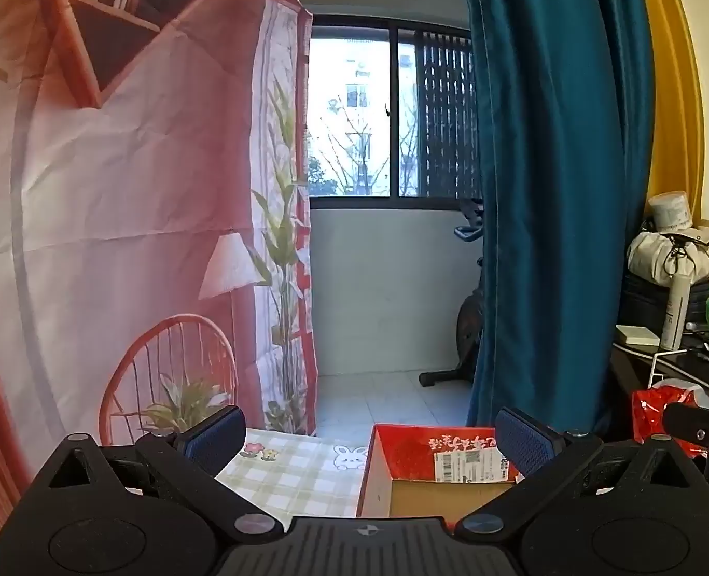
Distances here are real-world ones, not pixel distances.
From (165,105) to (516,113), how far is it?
601 mm

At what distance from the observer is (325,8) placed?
190.0cm

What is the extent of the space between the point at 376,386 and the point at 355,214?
0.984 meters

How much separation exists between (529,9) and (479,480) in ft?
2.796

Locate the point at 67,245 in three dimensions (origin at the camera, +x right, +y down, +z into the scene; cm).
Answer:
(-35.5, -6.0, 38.3)

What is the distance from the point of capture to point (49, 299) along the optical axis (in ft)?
1.175

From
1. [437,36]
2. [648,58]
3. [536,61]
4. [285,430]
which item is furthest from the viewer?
[437,36]

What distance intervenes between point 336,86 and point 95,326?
7.103 ft

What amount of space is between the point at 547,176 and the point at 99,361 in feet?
2.495

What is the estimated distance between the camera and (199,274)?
67.7 centimetres

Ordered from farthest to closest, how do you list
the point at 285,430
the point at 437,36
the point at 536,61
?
the point at 437,36 → the point at 285,430 → the point at 536,61

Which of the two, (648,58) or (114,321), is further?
(648,58)

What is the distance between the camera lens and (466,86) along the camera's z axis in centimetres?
225.7

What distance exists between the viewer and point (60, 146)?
1.148 feet

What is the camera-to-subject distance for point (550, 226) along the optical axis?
619mm

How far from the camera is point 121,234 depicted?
476 millimetres

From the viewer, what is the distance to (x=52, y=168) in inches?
13.55

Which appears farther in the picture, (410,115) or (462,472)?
(410,115)

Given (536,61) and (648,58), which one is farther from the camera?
(648,58)

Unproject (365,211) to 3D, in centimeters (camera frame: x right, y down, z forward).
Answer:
(6.0, -43.3, 217.7)

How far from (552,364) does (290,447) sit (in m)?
0.550

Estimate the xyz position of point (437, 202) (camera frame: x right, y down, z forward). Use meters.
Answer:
(0.490, -0.515, 2.246)

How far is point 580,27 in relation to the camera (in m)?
0.499
